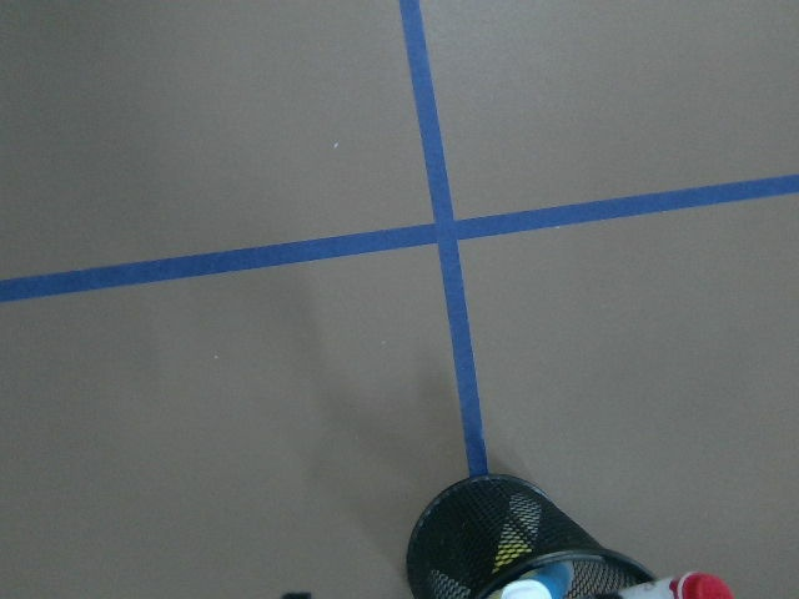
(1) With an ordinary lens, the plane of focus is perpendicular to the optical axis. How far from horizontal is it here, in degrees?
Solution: 7
